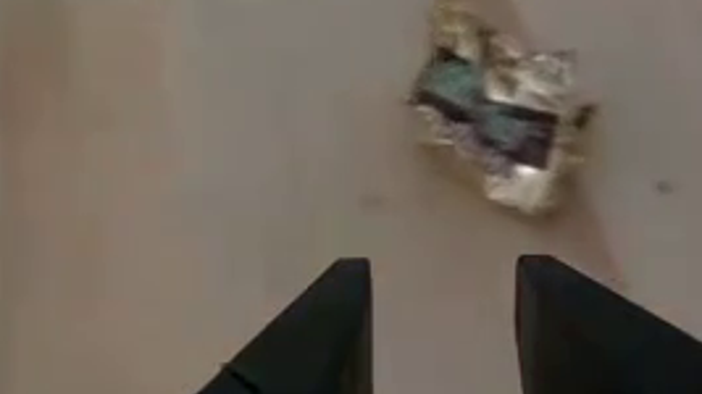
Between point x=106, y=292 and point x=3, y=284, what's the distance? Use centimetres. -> 2.7 cm.
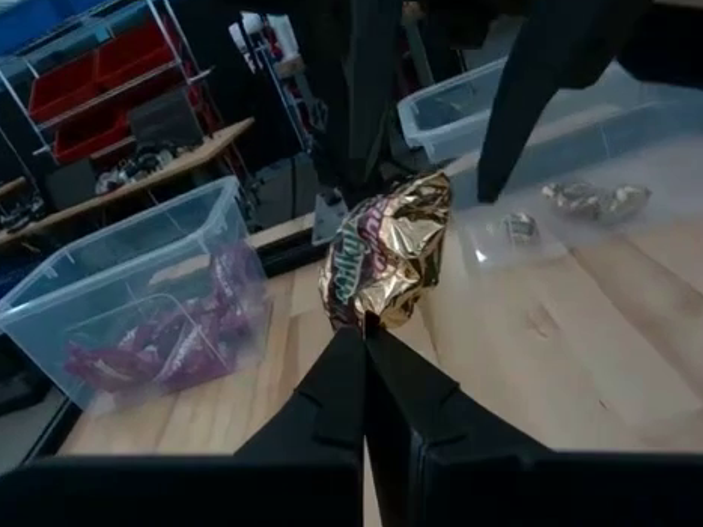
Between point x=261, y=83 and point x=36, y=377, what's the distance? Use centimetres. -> 232.7 cm.
